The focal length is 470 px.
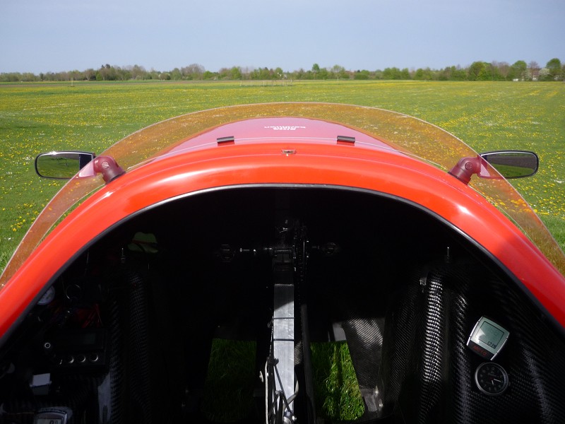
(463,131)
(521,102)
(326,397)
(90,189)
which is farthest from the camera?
(521,102)

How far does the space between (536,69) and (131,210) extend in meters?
91.2

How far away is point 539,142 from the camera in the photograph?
15812mm

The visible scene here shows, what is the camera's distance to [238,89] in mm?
55438

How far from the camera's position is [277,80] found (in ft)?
235

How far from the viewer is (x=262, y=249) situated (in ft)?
6.68

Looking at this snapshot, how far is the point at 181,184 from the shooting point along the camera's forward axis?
1.38 metres

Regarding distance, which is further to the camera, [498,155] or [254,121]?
[254,121]

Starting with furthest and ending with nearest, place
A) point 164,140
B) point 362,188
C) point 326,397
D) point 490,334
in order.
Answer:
point 326,397 > point 164,140 > point 490,334 > point 362,188

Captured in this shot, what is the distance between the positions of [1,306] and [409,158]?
141cm

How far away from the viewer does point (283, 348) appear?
1.65m

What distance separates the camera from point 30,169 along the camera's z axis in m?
10.5

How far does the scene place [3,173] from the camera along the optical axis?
9984 millimetres

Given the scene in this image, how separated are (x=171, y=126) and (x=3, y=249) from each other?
3593 mm

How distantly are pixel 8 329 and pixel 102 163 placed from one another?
628 mm

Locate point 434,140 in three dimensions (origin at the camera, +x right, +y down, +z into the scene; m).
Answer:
(0.77, -0.36, 2.38)

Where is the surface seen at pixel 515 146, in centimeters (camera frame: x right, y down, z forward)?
(742, -208, 1505)

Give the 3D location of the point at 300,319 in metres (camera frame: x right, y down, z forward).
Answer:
(0.08, 0.47, 2.08)

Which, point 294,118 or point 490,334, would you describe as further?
point 294,118

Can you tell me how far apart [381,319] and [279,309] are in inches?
35.3

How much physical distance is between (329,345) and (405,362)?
141 cm

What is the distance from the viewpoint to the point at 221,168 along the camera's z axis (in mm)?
1388

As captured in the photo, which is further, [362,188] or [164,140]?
[164,140]
